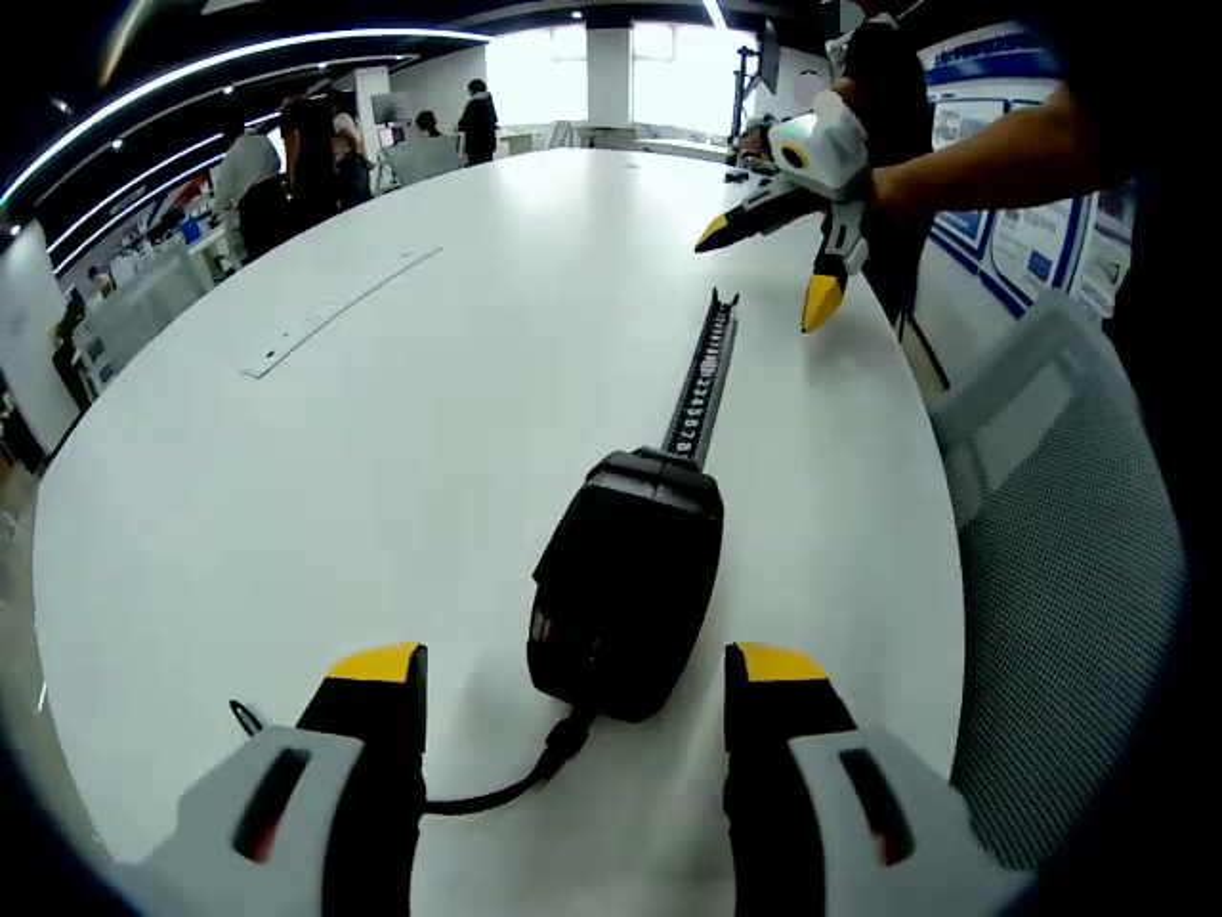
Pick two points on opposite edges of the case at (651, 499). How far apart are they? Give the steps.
Actual size: about 3.7 cm
Edges: (591, 470), (720, 534)
Size in the image = sqrt((720 - 591)^2 + (534 - 470)^2) = 144 px
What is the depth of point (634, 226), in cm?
50.3
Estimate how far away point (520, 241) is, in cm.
44.9
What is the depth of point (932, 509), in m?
0.20
